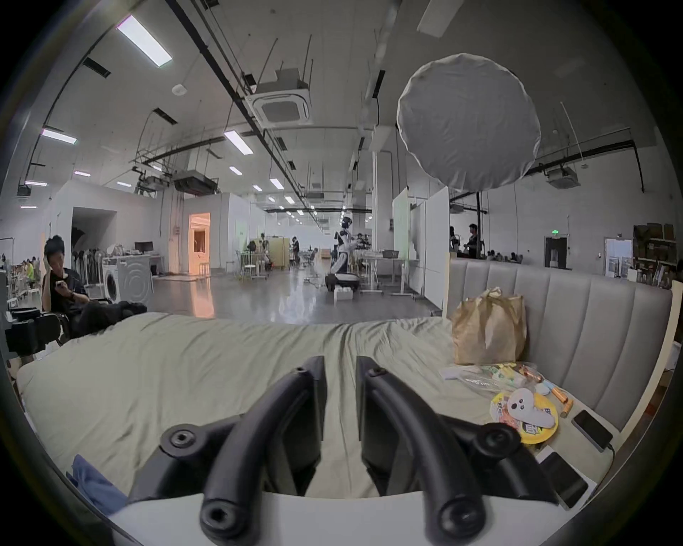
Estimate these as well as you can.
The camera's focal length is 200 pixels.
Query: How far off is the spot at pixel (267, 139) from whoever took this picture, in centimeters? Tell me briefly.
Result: 445 centimeters.
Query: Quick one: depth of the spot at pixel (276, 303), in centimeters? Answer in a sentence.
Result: It's about 338 centimeters away.
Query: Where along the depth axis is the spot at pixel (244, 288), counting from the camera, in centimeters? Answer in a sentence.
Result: It's roughly 443 centimeters from the lens.
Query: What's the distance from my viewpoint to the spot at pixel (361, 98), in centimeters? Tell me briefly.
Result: Close to 383 centimeters.
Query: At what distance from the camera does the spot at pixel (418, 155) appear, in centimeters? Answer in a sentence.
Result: It's roughly 102 centimeters from the lens.
